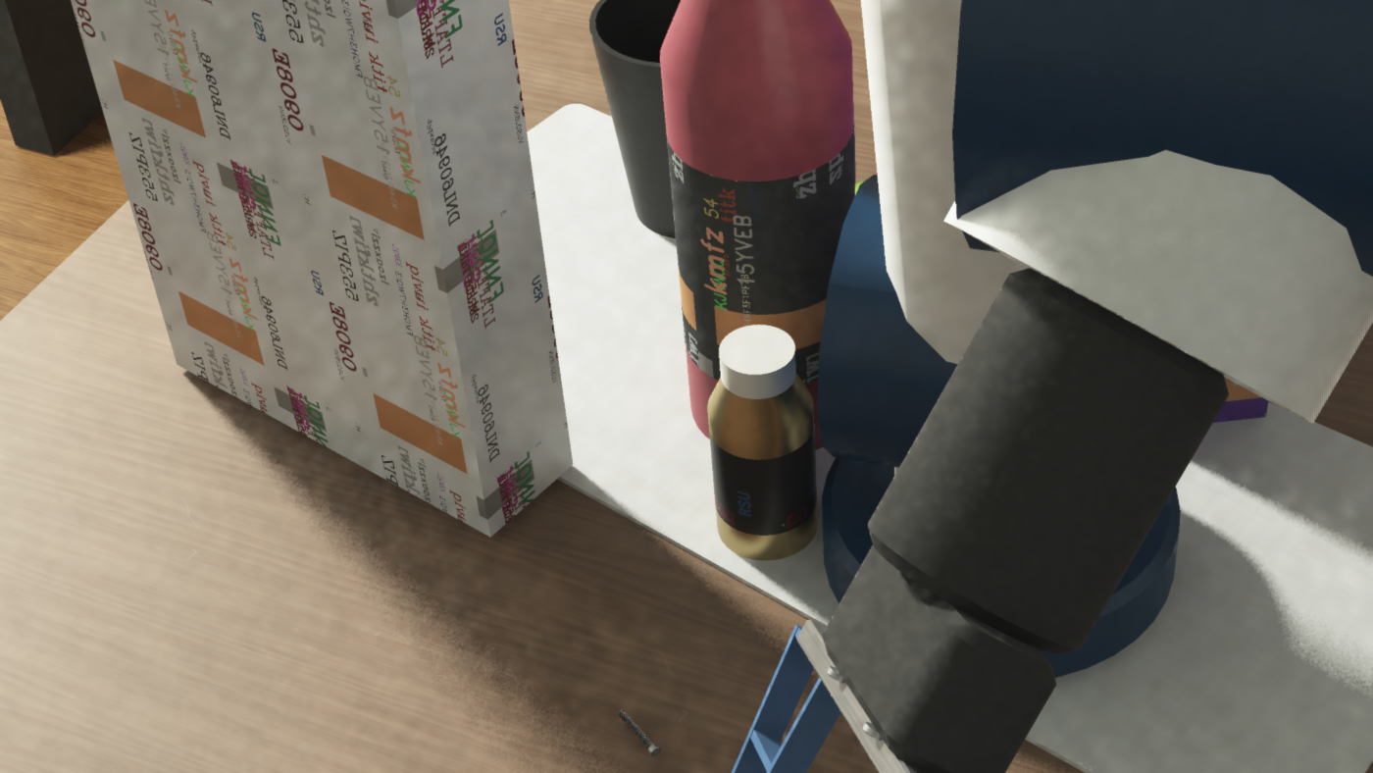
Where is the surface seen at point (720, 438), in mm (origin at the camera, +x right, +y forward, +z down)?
(14, 880, 21)

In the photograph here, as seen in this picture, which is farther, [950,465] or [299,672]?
[299,672]

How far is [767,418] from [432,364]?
13.7 cm

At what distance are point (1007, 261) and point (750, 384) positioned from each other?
0.160 metres

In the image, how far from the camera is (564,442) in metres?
0.953

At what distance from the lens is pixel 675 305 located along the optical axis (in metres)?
1.045

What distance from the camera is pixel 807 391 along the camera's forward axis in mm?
884

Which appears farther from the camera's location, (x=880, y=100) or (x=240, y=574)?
(x=240, y=574)

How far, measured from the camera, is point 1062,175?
1.360 ft

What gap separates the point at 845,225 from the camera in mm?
802

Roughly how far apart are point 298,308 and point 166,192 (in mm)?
80

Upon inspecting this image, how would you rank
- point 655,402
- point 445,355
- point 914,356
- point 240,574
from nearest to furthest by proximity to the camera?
point 914,356 < point 445,355 < point 240,574 < point 655,402

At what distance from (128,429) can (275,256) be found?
5.69 inches

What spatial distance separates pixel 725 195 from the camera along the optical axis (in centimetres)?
87.0

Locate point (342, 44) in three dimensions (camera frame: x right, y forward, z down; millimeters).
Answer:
(-125, 796, -124)

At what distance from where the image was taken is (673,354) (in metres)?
1.018

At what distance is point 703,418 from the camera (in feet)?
3.175
